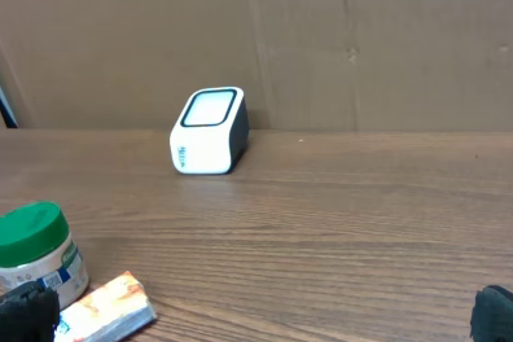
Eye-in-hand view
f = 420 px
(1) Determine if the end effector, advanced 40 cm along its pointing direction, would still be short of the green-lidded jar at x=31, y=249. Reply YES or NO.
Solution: NO.
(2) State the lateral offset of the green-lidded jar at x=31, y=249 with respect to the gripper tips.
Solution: 20.0 cm to the left.
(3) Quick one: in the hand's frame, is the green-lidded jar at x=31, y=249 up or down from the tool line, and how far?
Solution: 14.4 cm down.
